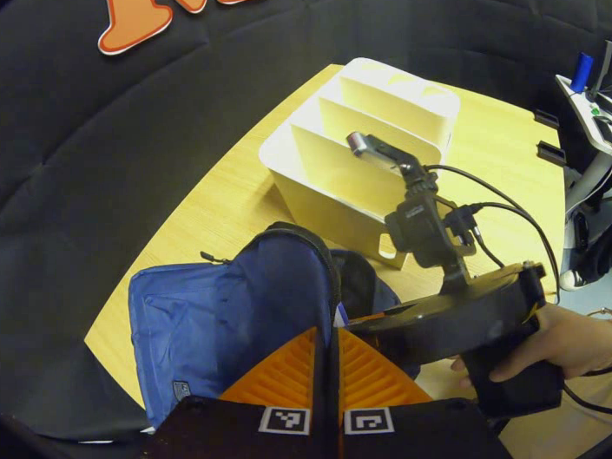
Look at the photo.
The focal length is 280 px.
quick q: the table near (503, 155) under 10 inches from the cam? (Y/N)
N.
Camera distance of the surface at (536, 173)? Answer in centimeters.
Roughly 48.3 centimeters.
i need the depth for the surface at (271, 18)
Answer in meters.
Roughly 0.448 meters.
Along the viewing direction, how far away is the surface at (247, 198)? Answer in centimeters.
Roughly 57.4 centimeters.
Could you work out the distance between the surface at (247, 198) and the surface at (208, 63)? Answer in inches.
Roughly 12.8 inches.
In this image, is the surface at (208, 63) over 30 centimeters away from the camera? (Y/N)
Y.
